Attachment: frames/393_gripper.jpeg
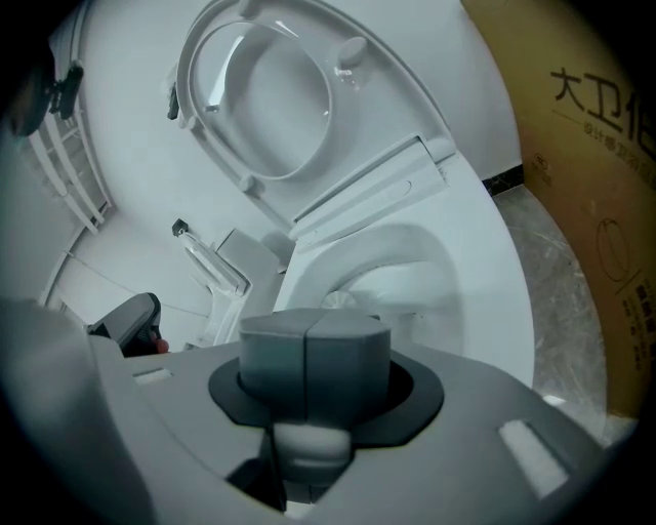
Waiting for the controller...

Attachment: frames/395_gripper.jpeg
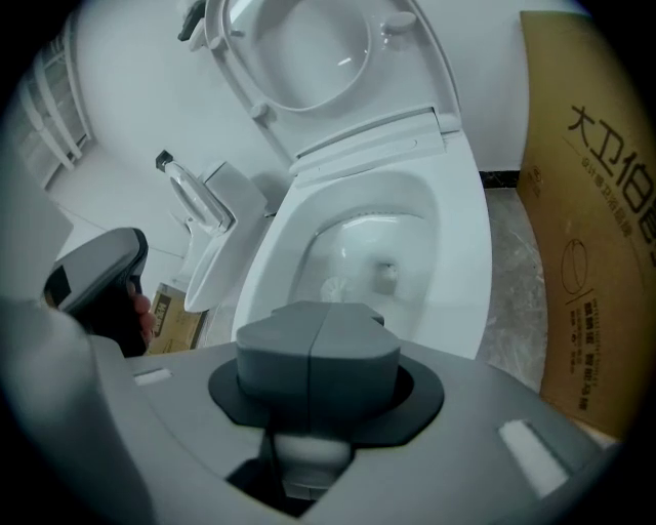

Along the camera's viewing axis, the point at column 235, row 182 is 629mm out.
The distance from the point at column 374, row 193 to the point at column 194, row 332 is 1903mm.
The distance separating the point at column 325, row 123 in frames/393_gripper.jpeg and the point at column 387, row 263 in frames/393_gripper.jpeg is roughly 281mm.
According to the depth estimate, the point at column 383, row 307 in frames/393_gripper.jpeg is 338mm from the camera.
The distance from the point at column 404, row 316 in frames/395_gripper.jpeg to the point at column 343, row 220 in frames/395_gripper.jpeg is 264mm.
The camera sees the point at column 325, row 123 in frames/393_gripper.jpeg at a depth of 216mm.
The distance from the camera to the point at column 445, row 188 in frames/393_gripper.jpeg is 146mm.
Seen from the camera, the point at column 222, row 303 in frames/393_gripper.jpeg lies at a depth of 1219mm.
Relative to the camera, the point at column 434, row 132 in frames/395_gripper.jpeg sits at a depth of 168mm.
